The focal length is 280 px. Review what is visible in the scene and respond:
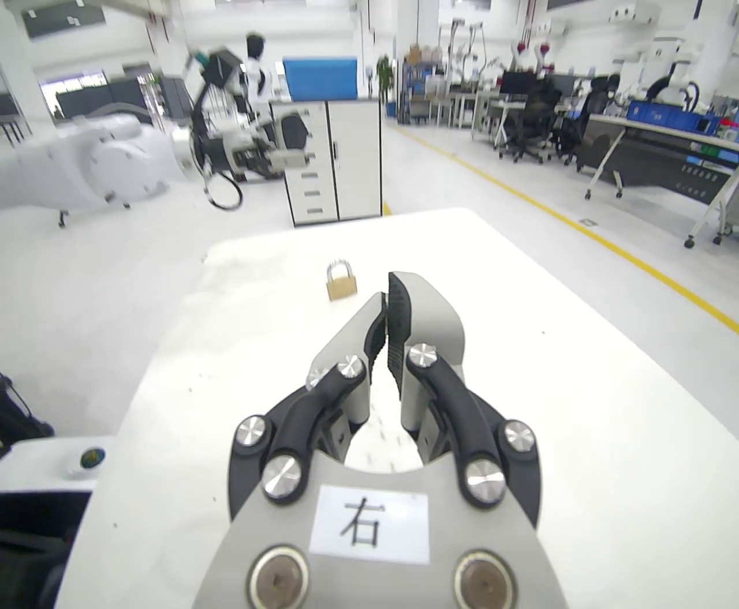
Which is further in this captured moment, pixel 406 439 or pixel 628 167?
pixel 628 167

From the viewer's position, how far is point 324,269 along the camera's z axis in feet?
1.646

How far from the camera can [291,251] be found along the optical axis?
57.0 cm

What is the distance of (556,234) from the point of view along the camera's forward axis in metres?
2.129

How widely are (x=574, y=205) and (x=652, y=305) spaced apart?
1.493m

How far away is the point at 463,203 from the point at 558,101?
269.7 centimetres

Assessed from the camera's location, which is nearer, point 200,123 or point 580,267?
point 200,123

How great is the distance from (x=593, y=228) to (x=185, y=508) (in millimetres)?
2826

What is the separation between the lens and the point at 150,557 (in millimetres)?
185

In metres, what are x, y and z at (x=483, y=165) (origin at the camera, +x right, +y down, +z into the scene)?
(1.547, -1.822, 3.952)

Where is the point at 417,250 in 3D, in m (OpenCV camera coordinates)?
(0.080, -0.080, 0.532)

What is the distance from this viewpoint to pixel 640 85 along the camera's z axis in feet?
9.180

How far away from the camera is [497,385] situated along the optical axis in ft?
0.950

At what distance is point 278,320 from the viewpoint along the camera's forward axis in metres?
0.397

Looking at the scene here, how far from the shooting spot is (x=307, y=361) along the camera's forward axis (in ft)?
1.090

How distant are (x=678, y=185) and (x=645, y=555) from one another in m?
3.048

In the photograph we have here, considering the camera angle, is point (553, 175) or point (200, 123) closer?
point (200, 123)

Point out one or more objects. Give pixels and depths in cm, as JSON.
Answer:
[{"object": "padlock", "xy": [342, 282], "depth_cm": 41.5}]
